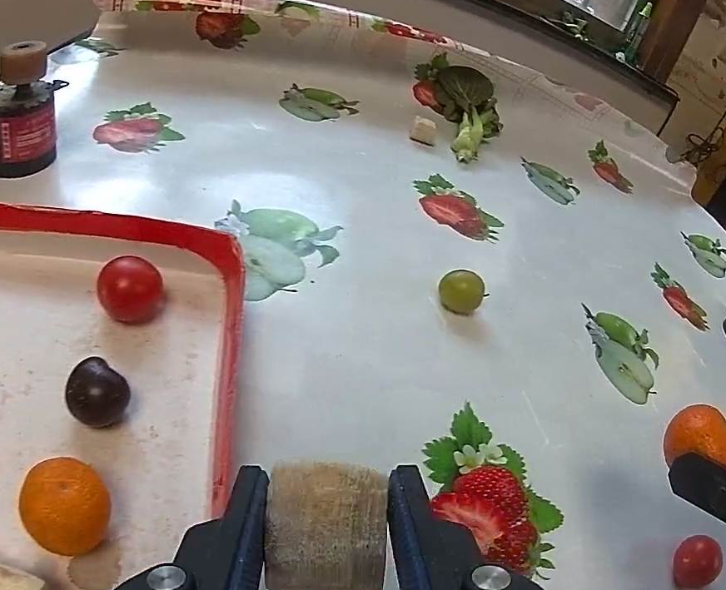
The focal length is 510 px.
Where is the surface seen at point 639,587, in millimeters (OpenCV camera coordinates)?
(148, 146, 206)

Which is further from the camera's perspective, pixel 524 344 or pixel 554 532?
pixel 524 344

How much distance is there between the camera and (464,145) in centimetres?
48.8

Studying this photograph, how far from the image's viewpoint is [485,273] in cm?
35.7

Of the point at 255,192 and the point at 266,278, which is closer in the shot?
the point at 266,278

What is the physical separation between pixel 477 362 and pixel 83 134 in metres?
0.34

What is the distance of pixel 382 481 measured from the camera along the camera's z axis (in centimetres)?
11.1

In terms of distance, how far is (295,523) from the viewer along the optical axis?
0.10m

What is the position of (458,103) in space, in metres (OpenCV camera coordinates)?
(0.111, -0.221, 0.555)

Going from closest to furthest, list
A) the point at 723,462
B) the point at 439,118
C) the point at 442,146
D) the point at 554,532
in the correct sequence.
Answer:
the point at 723,462
the point at 554,532
the point at 442,146
the point at 439,118

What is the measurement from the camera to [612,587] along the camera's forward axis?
0.20m

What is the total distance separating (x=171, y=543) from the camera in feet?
0.54

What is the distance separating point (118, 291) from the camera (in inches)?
8.48

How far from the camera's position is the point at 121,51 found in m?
0.48

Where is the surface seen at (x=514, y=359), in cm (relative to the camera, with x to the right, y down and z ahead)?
(9.2, 3.8, 29.9)

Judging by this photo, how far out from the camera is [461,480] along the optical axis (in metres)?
0.23

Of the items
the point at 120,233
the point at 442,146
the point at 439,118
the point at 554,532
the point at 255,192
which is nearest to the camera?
the point at 554,532

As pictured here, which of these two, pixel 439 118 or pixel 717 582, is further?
pixel 439 118

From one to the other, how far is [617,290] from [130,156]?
410mm

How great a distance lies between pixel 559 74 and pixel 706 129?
519 millimetres

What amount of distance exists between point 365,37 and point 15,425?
1.777 feet

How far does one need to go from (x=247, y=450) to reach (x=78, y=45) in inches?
19.73

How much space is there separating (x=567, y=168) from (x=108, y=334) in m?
0.56
